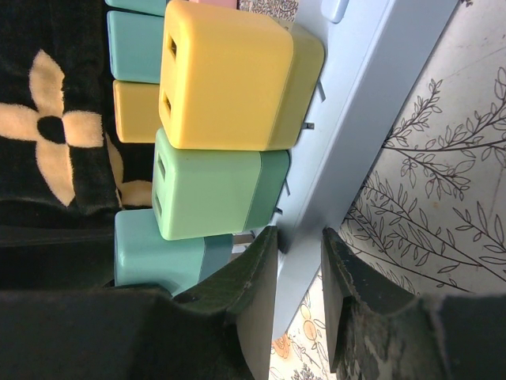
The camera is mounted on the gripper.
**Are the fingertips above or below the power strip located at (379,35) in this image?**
below

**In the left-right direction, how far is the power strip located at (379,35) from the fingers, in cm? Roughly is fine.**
2 centimetres right

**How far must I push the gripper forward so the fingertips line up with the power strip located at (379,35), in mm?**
12 millimetres

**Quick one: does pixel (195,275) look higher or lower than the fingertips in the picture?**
lower

